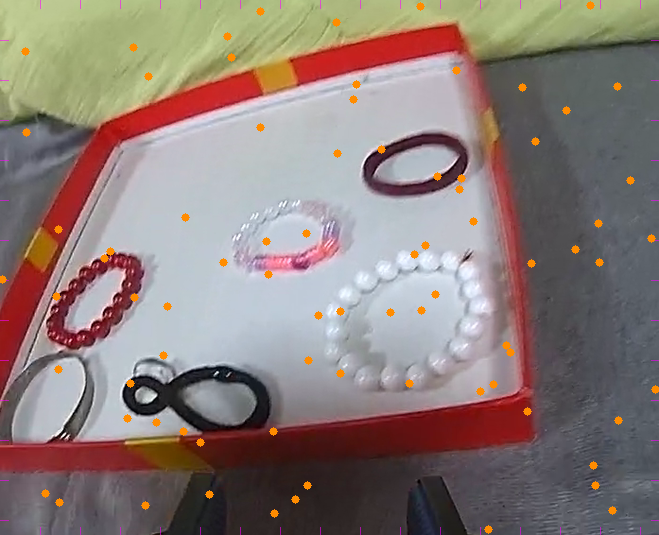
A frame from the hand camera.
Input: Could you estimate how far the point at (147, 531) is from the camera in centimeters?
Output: Maybe 19.8 centimeters.
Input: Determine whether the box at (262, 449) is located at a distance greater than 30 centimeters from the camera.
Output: No.
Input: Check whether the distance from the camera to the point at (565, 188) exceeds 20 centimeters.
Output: Yes.
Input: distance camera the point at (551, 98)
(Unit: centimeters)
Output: Looks like 30.8 centimeters.
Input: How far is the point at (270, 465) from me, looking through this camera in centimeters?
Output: Close to 20.2 centimeters.
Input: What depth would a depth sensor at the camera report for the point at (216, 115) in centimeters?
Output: It's roughly 39.7 centimeters from the lens.
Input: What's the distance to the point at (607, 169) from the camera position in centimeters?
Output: 25.6 centimeters.
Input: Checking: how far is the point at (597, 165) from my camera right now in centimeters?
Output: It's about 25.9 centimeters away.
